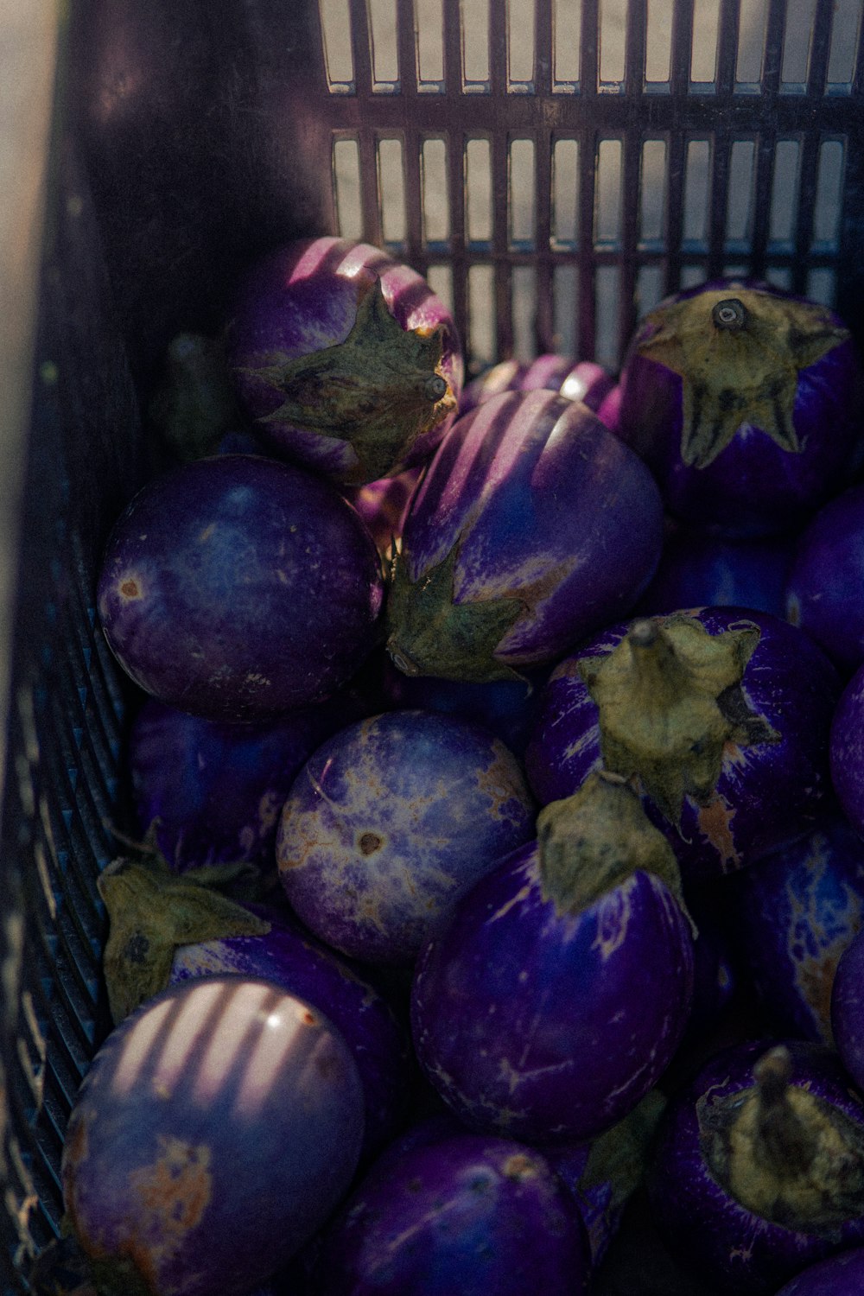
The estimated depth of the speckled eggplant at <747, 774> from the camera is 58.4 cm.
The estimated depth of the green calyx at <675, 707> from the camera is 57.8 cm.
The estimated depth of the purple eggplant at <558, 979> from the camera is 53.4 cm.
